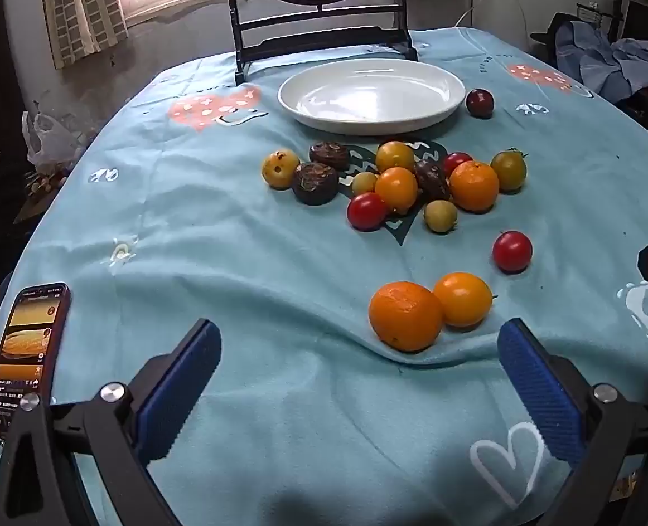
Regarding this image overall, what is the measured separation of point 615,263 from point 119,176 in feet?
1.80

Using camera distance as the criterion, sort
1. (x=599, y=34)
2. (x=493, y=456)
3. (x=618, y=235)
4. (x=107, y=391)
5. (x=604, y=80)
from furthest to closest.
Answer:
(x=599, y=34) → (x=604, y=80) → (x=618, y=235) → (x=493, y=456) → (x=107, y=391)

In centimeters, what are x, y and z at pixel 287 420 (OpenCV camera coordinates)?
(-2.1, 8.5, 17.0)

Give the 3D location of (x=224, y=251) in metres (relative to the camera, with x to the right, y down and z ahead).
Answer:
(-0.084, -0.008, 0.281)

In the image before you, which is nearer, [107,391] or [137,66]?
[107,391]

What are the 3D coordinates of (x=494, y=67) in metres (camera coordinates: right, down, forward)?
(0.312, -0.357, 0.501)

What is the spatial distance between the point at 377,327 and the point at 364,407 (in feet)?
0.15

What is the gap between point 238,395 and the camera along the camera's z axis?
18.9 cm

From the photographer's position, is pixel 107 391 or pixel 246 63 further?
pixel 246 63

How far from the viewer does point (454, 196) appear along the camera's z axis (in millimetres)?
277

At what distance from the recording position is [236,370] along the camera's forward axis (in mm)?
209

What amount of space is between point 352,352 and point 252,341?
6.6 cm

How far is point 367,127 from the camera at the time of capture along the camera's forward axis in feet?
1.12

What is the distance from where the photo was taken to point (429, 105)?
40.3 cm

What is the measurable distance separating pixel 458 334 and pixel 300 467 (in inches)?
4.93

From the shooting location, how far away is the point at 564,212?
10.20 inches

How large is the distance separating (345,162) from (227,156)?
14.6cm

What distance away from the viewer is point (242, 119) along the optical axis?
44.2 cm

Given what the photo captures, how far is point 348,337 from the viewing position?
0.695 ft

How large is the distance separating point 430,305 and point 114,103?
1.49 metres

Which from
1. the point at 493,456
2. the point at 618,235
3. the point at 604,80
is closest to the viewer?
the point at 493,456

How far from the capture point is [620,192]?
0.26m

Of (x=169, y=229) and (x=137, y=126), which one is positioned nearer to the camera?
(x=169, y=229)
